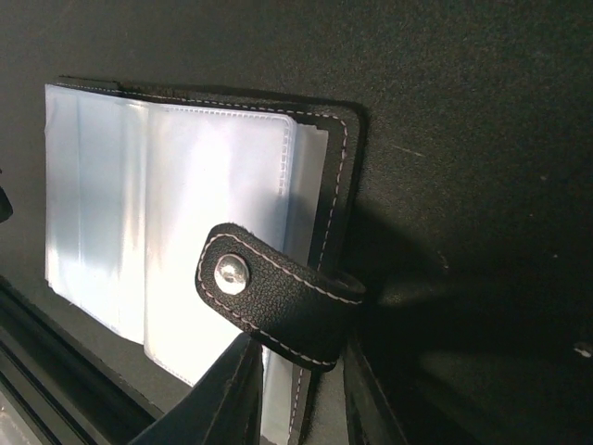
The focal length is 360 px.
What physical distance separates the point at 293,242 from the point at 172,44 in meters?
0.082

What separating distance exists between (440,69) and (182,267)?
0.314ft

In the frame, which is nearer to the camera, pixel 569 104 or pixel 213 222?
pixel 569 104

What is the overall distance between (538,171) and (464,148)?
1.4cm

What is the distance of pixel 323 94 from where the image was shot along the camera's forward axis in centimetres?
9.3

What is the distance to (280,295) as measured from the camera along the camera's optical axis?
8.2 centimetres

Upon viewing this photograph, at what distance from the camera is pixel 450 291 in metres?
0.082

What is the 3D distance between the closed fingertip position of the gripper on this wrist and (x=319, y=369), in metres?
0.014

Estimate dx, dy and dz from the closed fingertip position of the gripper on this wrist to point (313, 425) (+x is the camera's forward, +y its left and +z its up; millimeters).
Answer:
(14, -4, -28)

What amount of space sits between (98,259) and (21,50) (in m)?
0.125

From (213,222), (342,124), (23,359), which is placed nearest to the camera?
(342,124)

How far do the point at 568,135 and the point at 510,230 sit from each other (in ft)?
0.066

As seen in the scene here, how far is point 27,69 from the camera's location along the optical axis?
0.187 metres

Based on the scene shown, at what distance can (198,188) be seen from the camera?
0.113 metres

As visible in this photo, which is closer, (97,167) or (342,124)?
(342,124)

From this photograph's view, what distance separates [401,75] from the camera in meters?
0.082

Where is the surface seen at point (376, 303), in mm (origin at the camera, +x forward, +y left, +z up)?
(93, -21, -20)

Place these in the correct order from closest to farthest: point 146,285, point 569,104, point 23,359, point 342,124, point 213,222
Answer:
1. point 569,104
2. point 342,124
3. point 213,222
4. point 146,285
5. point 23,359

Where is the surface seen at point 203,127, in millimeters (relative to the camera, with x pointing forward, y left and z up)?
(108, 27, 29)

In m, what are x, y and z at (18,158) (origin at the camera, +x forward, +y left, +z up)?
(0.208, 0.160, 0.038)

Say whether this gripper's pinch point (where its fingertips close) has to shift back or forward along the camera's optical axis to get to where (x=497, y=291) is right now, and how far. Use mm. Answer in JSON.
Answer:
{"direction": "back", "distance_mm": 19}

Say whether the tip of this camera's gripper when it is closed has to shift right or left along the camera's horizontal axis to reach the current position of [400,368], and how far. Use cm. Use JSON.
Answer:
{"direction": "right", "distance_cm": 2.5}

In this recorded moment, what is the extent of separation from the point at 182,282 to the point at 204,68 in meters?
0.071

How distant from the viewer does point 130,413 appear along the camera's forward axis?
0.190 meters

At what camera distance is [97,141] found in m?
0.143

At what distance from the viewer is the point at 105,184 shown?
14.3 centimetres

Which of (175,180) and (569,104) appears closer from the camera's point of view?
(569,104)
